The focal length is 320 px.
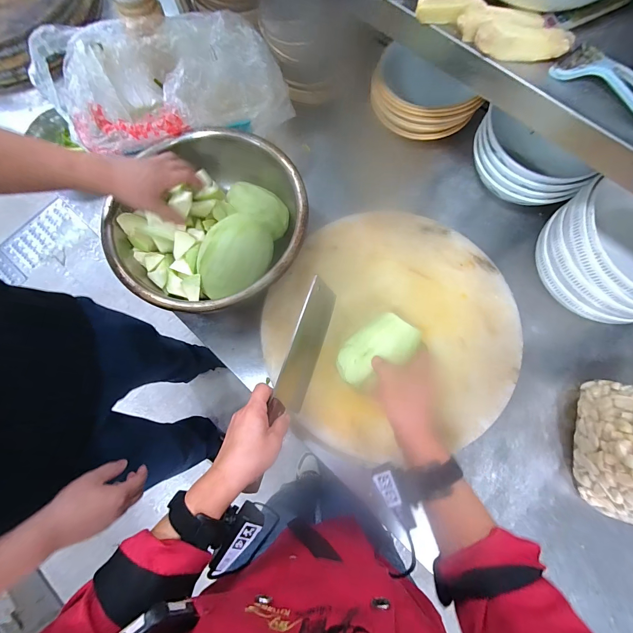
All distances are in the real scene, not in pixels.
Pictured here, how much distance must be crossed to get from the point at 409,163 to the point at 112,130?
23.87 inches

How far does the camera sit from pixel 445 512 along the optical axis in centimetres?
34.4

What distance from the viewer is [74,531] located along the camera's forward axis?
450 millimetres

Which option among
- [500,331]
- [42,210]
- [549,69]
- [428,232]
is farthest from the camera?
[42,210]

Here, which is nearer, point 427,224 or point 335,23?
point 427,224

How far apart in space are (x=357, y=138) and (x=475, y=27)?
40.5 cm

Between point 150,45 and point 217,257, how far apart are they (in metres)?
0.525

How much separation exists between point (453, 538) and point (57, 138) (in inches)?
40.62

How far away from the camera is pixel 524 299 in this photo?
2.204ft

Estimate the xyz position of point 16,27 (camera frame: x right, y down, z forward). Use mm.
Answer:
(-699, -676, 767)

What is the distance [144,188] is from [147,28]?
0.392m

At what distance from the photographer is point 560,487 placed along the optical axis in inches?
21.21

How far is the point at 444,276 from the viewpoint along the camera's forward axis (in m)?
0.544

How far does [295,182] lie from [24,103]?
2.638ft

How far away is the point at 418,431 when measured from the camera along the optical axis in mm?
393

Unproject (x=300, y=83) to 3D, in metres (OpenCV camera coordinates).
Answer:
(-0.035, -0.510, 0.710)

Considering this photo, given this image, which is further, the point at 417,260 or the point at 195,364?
the point at 195,364

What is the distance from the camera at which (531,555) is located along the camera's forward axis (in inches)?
12.35

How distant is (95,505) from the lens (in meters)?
0.477

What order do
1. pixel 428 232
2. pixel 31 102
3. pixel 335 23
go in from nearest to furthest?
pixel 428 232, pixel 335 23, pixel 31 102

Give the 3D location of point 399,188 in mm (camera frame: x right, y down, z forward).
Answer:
(192, -296, 741)

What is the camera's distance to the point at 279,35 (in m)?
0.650
